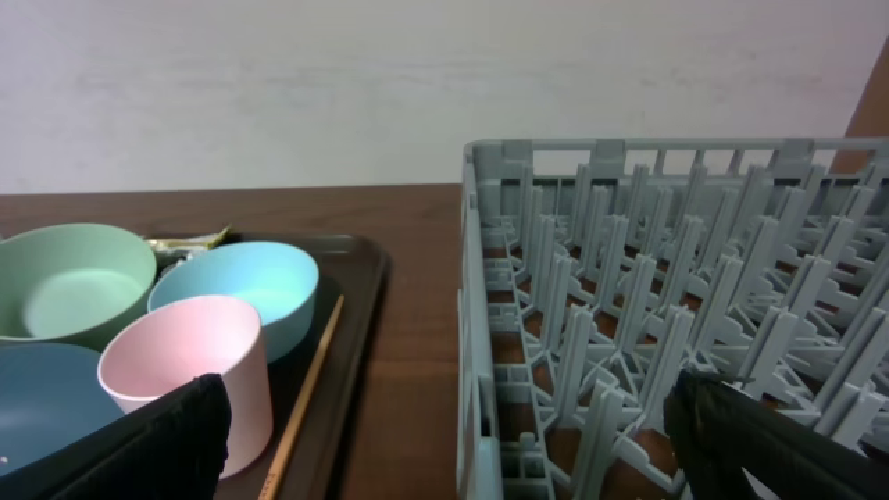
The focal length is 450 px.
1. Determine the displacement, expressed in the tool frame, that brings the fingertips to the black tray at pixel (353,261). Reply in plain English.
Using the gripper's own axes, the move from the fingertips to the black tray at pixel (353,261) is 89 mm to the left, 128 mm down and 331 mm forward.
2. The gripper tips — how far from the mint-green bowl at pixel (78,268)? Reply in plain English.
Approximately 423 mm.
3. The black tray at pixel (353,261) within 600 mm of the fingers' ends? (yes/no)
Yes.
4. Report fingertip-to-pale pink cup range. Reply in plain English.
227 mm from the fingertips.
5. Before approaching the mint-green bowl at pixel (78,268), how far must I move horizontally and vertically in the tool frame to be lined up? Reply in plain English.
Move 312 mm to the left and 104 mm down.
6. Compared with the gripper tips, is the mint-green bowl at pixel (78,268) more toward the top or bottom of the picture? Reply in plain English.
The mint-green bowl at pixel (78,268) is closer to the top edge than the gripper tips.
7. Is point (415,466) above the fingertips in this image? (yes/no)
No.
